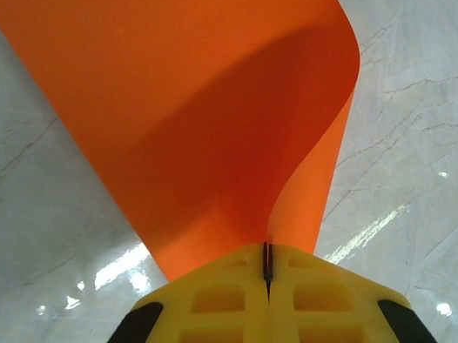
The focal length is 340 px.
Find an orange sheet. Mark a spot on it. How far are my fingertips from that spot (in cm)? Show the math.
Where the fingertips would meet: at (268, 264), depth ≈ 9.3 cm
Orange sheet: at (190, 50), depth ≈ 10.8 cm
Forward = object depth − fingertip depth = 10.8 − 9.3 = 1.5 cm
Right of the fingertips ≈ -2.5 cm
Down from the fingertips ≈ -6.2 cm
Total distance = √(forward² + right² + down²) = √(1.5² + (-2.5)² + (-6.2)²) = 6.9 cm
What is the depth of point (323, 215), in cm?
14.6
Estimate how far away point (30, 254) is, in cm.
9.7
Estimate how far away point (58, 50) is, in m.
0.091
